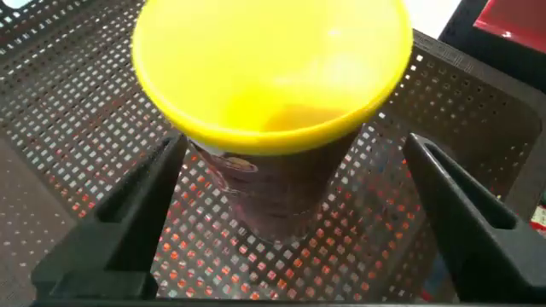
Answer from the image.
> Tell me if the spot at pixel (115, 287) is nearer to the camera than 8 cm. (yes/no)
Yes
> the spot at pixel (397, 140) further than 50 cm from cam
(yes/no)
No
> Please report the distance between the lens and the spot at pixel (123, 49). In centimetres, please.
30.9 cm
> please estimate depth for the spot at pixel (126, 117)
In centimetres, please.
28.4 cm
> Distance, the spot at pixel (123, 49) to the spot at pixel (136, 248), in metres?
0.299 m
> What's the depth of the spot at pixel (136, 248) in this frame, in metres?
0.082 m
